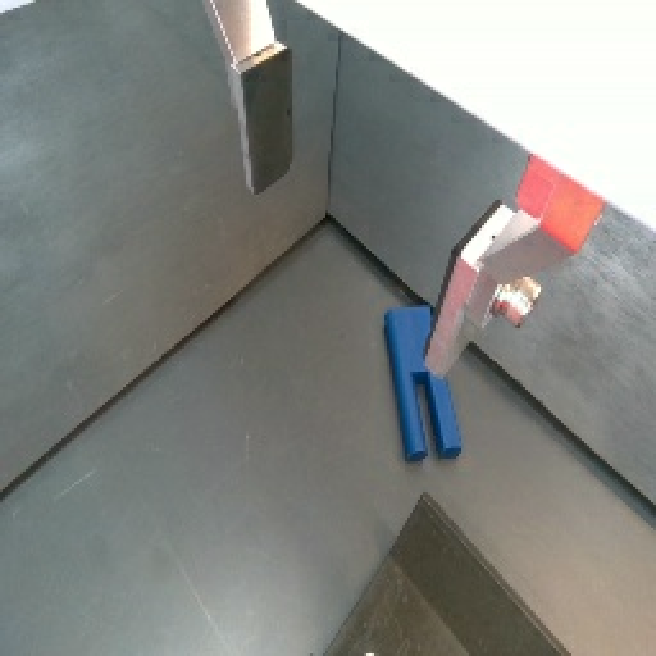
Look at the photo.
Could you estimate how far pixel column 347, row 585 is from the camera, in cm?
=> About 25.8 cm.
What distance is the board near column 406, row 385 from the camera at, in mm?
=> About 310 mm.
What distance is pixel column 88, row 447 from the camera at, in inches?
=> About 11.8 in.
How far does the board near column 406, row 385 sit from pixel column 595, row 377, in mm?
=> About 138 mm.
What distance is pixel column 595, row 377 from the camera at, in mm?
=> About 292 mm.
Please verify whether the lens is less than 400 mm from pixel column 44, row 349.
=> Yes.
